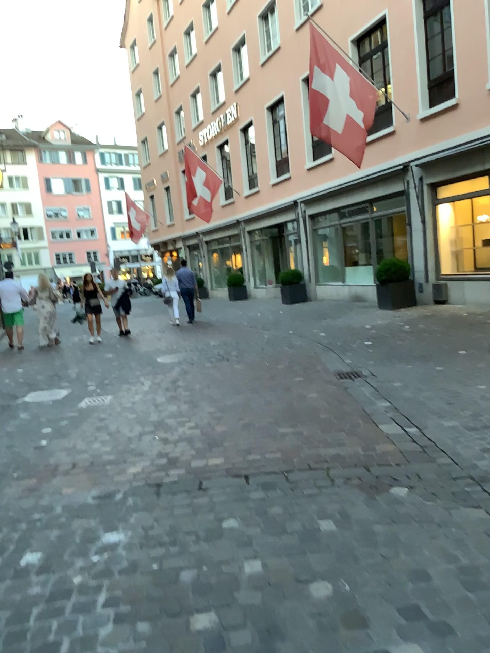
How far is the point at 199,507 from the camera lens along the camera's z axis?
2939mm

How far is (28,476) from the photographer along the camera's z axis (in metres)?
3.73

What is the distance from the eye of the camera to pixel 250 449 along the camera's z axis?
12.6ft

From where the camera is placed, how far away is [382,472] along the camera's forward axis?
10.6 feet

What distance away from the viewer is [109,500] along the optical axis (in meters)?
3.17

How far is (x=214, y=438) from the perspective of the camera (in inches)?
163

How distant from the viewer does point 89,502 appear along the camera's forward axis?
3160mm

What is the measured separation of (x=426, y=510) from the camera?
8.89ft

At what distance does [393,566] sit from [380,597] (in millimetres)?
222

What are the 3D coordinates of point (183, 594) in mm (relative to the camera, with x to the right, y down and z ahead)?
(-237, 1084, 2141)

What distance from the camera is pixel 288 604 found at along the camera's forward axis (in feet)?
6.61

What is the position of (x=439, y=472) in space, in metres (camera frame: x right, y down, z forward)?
(1.14, 0.89, 3.18)

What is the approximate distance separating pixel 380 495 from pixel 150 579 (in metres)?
1.30

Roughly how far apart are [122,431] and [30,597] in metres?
2.40

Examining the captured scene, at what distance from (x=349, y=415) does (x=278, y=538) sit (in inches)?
79.7

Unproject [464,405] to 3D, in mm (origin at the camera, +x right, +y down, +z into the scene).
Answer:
(1771, 693, 4363)
